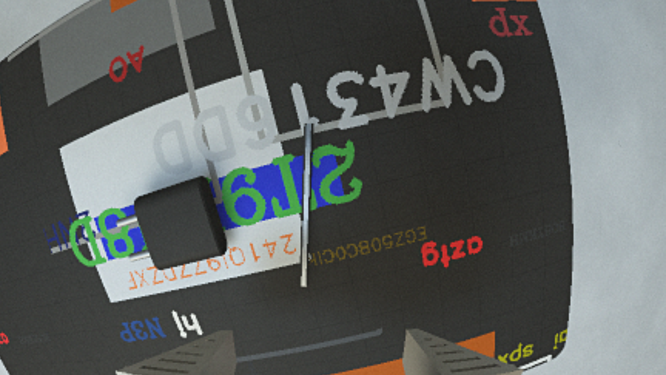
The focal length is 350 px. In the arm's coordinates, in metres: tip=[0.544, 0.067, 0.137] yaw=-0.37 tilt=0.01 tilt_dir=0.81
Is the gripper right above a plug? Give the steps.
Plug: at (178, 224)
Where the gripper would land: (318, 293)
Error right in the picture ≈ -0.064 m
Error up in the picture ≈ 0.041 m
Picture right, in the arm's axes = (cos(yaw), sin(yaw)) = (cos(-0.37), sin(-0.37)) = (0.932, -0.362)
Picture up, in the arm's axes = (-sin(yaw), cos(yaw)) = (0.362, 0.932)
Move = error right × picture right + error up × picture up = -0.064 × (0.932, -0.362) + 0.041 × (0.362, 0.932) = (-0.045, 0.061) m
New position = tip + move = (0.544, 0.067) + (-0.045, 0.061) = (0.499, 0.128) m
Distance to move = √((-0.045)² + 0.061²) = 0.076 m
Lined up (within 0.02 m)? 0.076 ≥ 0.02, so no
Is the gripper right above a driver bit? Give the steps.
Driver bit: at (306, 202)
Where the gripper would land: (318, 293)
Error right in the picture ≈ -0.005 m
Error up in the picture ≈ 0.047 m
Picture right, in the arm's axes = (cos(yaw), sin(yaw)) = (cos(-0.37), sin(-0.37)) = (0.932, -0.362)
Picture up, in the arm's axes = (-sin(yaw), cos(yaw)) = (0.362, 0.932)
Move = error right × picture right + error up × picture up = -0.005 × (0.932, -0.362) + 0.047 × (0.362, 0.932) = (0.012, 0.046) m
New position = tip + move = (0.544, 0.067) + (0.012, 0.046) = (0.556, 0.113) m
Distance to move = √(0.012² + 0.046²) = 0.048 m
Lined up (within 0.02 m)? 0.048 ≥ 0.02, so no
